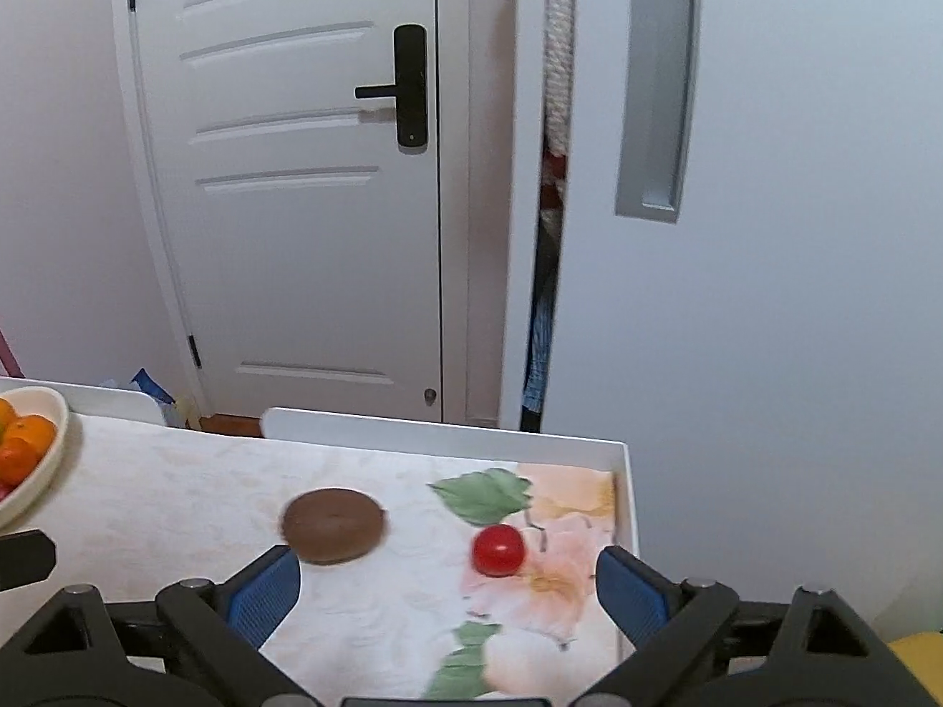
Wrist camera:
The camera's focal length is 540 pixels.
Can the hand, opened 20 mm, get around the red round fruit at (498, 547)? Reply YES or NO. -> NO.
Depth of the white round ceramic bowl from the viewer? [mm] -> 427 mm.
